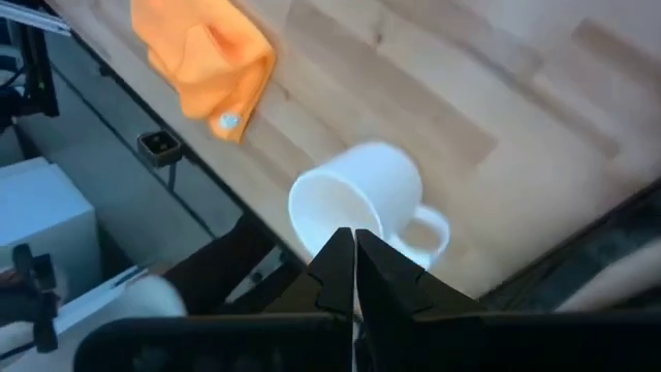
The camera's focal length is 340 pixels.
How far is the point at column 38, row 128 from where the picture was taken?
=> About 378.0 centimeters from the camera.
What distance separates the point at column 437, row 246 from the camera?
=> 31.3 centimeters, roughly.
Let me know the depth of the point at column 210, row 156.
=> Close to 48.0 centimeters.
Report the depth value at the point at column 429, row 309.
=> Close to 6.0 centimeters.
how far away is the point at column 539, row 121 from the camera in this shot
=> Looks like 22.8 centimeters.
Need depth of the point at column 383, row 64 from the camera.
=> Its depth is about 27.7 centimeters.
